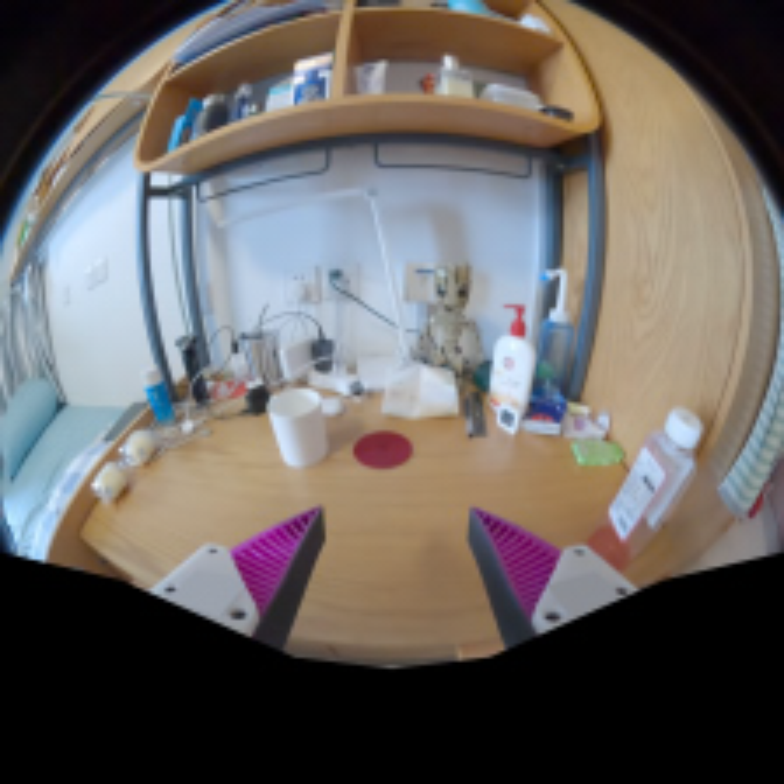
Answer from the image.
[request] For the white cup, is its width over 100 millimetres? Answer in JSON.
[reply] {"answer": false}
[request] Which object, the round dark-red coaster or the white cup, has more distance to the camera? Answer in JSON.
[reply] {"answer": "round dark-red coaster"}
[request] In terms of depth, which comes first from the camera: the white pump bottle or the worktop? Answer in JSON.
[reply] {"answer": "worktop"}
